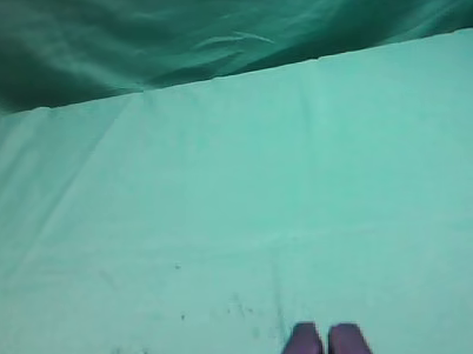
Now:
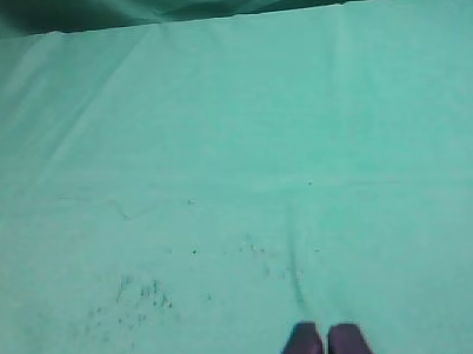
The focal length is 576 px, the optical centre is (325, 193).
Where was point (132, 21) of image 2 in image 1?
[115, 92]
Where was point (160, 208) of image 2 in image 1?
[148, 275]
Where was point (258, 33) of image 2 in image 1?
[237, 93]
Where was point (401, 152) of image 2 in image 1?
[381, 199]
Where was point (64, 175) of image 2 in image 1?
[53, 250]
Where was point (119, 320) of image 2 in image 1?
out of view
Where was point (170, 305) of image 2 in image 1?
out of view
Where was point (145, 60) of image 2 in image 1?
[129, 129]
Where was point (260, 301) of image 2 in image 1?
out of view
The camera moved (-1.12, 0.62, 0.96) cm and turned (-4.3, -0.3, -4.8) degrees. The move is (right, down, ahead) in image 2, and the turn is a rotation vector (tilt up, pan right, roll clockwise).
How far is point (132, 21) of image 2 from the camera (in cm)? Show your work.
Match in image 1: (115, 92)
Lens distortion: small
Without the rotation = (115, 92) rotated by (4.3, 0.3, 4.8) degrees = (126, 30)
Shift in y = 30 - 21 = 9 px, too small to triangulate
Estimated depth ≈ 76.9 cm
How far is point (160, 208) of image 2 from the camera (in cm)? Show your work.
Match in image 1: (148, 275)
Lens distortion: small
Without the rotation = (148, 275) rotated by (4.3, 0.3, 4.8) degrees = (148, 216)
Shift in x = 148 - 160 = -12 px
Pixels from centre = 148 - 325 = -177 px
Depth = (focal length · move right - pixels from centre · move ahead) / shift = (576 · (-1.12) - (-177) · 0.96) / (-12) = (-645.12 - (-169.92)) / (-12) = -475.2 / (-12) = 39.6 cm
